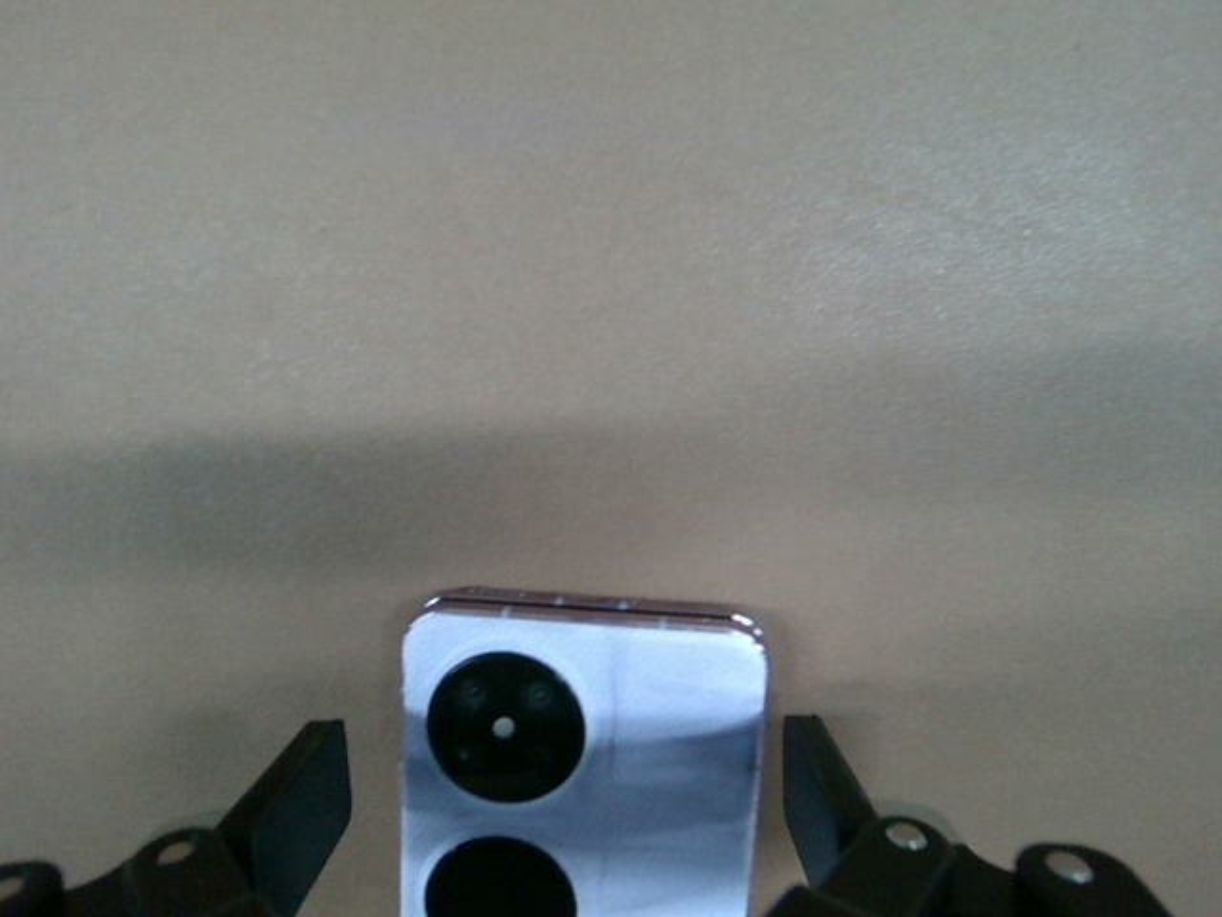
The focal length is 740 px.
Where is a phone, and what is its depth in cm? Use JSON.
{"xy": [583, 734], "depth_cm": 14.2}
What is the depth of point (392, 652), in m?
0.159
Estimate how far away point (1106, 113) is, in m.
0.138
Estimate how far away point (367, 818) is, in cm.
16.3
